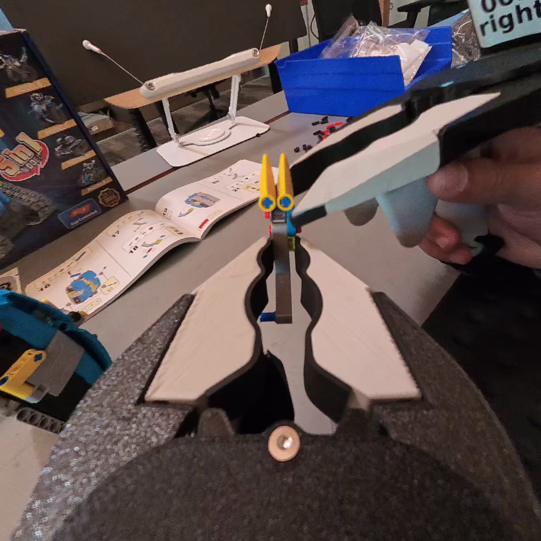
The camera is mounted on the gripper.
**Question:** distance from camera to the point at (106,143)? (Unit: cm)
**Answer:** 324.3

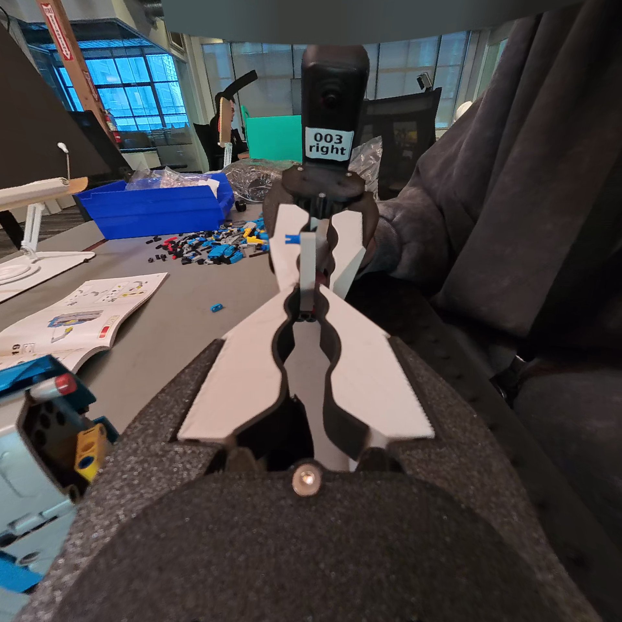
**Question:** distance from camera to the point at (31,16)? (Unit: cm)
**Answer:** 379.3

